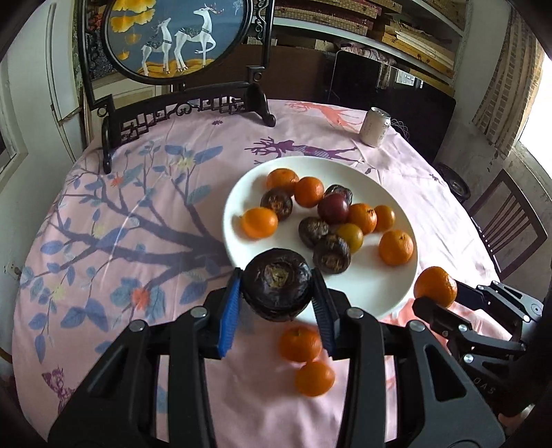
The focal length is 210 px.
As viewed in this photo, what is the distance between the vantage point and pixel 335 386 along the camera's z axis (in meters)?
0.152

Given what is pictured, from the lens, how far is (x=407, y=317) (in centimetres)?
20.3

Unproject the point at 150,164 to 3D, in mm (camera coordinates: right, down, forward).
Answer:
(-226, -96, 323)

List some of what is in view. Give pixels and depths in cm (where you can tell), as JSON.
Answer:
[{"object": "drink can", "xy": [376, 126], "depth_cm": 41.7}, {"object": "white plate", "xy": [238, 193], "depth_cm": 25.5}, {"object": "wooden chair", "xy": [507, 231]}, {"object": "dark wooden stand", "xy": [179, 38]}, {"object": "dark wrinkled passion fruit", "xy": [278, 284], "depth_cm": 10.4}]

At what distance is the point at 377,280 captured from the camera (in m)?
0.228

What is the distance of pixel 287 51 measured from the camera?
82.6 cm

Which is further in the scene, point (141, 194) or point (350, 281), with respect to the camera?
point (141, 194)

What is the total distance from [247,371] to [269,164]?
0.846 ft

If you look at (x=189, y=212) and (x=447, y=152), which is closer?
(x=189, y=212)

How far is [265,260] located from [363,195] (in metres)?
0.251

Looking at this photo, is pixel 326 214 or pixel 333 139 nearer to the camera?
pixel 326 214

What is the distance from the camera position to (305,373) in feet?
0.473

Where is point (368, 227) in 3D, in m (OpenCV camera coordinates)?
(0.114, 0.011, 0.246)

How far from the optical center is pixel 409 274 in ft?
0.693

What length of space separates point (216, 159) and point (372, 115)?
35.8 cm

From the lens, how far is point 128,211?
0.254 meters

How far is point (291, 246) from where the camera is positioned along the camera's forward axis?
24.6cm

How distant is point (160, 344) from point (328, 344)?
67 mm
